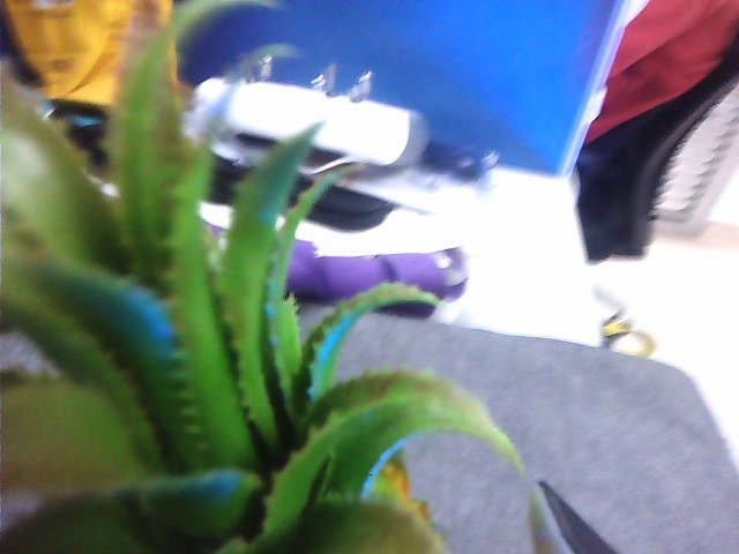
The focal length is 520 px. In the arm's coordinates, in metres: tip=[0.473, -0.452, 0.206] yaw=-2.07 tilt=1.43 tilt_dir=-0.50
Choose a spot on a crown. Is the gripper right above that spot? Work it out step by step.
Crown: pixel (232, 382)
Going straight down, the gripper lands at: (328, 488)
Gap right in the picture: about -0.013 m
Gap up in the picture: about 0.002 m
Picture right, in the arm's axes = (cos(yaw), sin(yaw)) = (cos(-2.07), sin(-2.07)) = (-0.479, -0.878)
Picture up, in the arm's axes = (-sin(yaw), cos(yaw)) = (0.878, -0.479)
Move = gap right * picture right + gap up * picture up = -0.013 * (-0.479, -0.878) + 0.002 * (0.878, -0.479) = (0.008, 0.010) m
Target = tip + move = (0.473, -0.452) + (0.008, 0.010) = (0.481, -0.442) m
Length of the move = sqrt(0.008^2 + 0.010^2) = 0.013 m
Lined up (within 0.02 m)? 0.013 < 0.02, so yes
